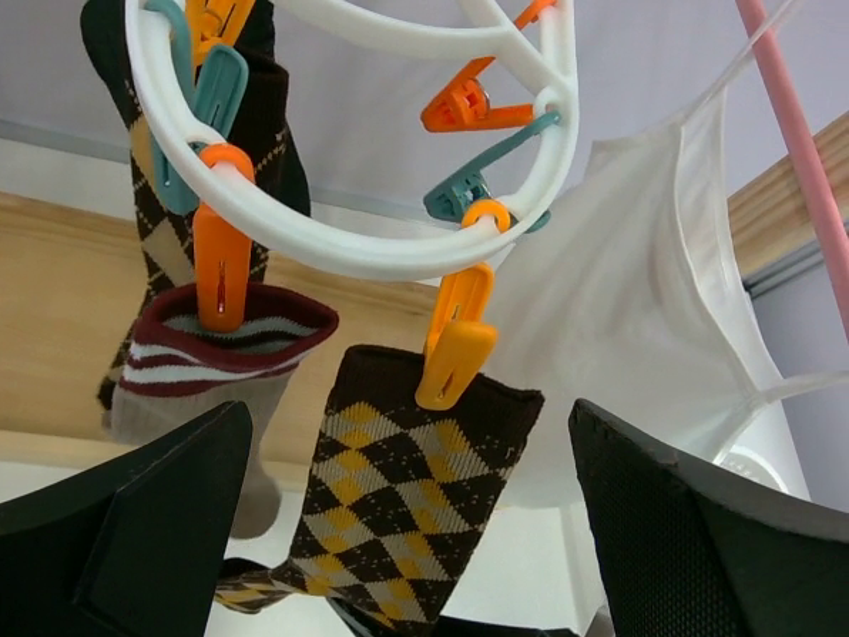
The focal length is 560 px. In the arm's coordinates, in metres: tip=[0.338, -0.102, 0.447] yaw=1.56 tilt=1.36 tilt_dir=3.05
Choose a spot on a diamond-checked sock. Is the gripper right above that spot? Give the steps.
Diamond-checked sock: at (408, 480)
Where the gripper would land: (329, 485)
Gap right in the image ≈ 0.028 m
Gap up in the image ≈ 0.001 m
Image right, in the arm's axes = (cos(yaw), sin(yaw)) = (cos(1.56), sin(1.56)) = (0.011, 1.000)
Image up, in the arm's axes = (-sin(yaw), cos(yaw)) = (-1.000, 0.011)
Move = gap right * image right + gap up * image up = 0.028 * (0.011, 1.000) + 0.001 * (-1.000, 0.011) = (-0.001, 0.028) m
Goal = tip + move = (0.338, -0.102) + (-0.001, 0.028) = (0.337, -0.074) m
Distance to move = sqrt((-0.001)^2 + 0.028^2) = 0.028 m
Lined up (within 0.02 m)? 0.028 >= 0.02, so no
